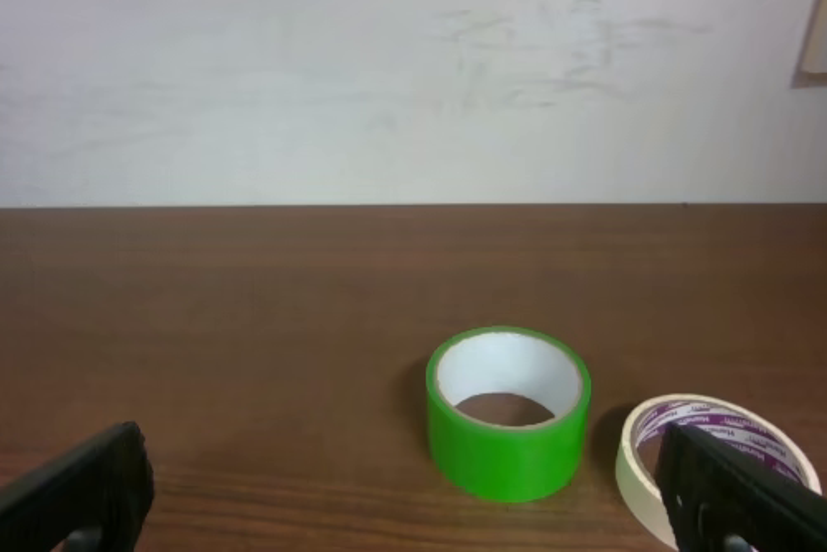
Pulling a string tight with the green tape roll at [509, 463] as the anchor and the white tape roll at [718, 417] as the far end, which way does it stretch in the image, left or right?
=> right
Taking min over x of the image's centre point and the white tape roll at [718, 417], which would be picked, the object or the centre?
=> the centre
